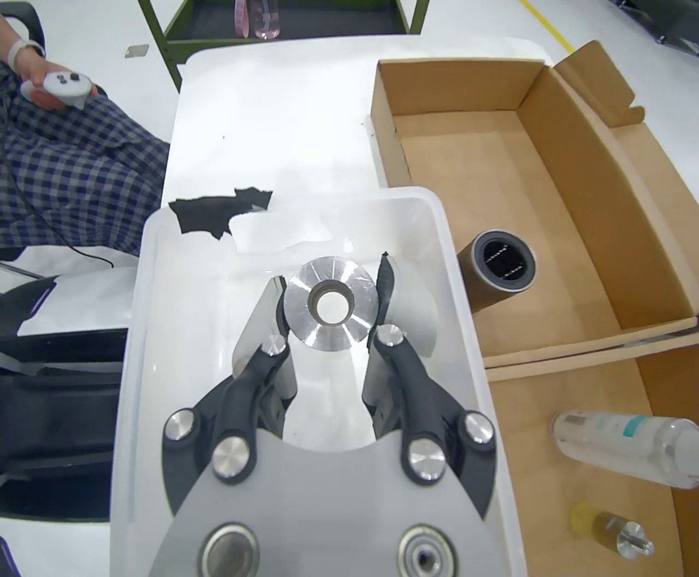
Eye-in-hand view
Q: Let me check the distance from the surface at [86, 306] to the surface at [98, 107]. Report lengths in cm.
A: 37.4
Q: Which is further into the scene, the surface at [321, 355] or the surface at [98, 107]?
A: surface at [98, 107]
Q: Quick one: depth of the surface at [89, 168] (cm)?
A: 38.2
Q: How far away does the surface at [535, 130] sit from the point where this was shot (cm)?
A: 31.4
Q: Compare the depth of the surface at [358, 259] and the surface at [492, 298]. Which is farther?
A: surface at [358, 259]
